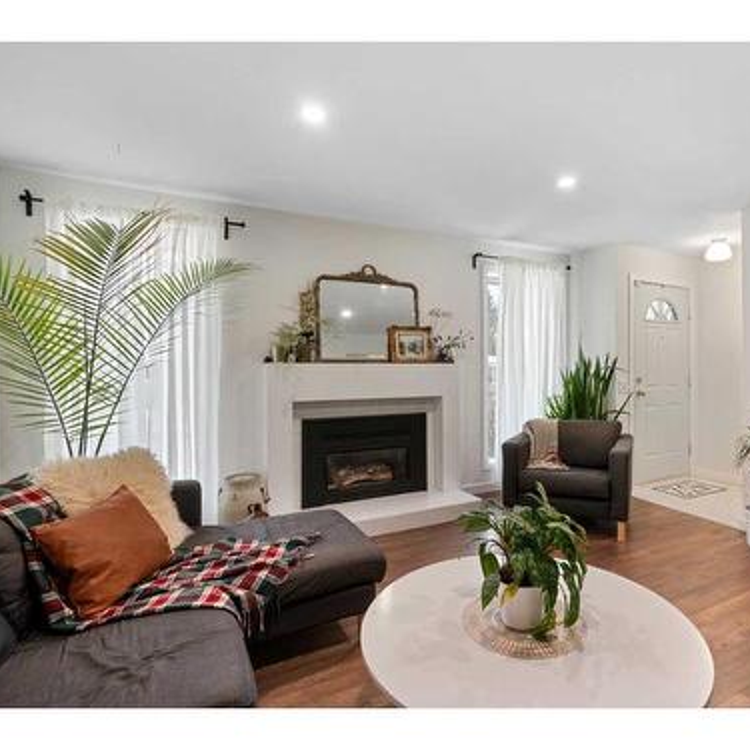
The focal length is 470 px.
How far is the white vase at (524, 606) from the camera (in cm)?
135.6
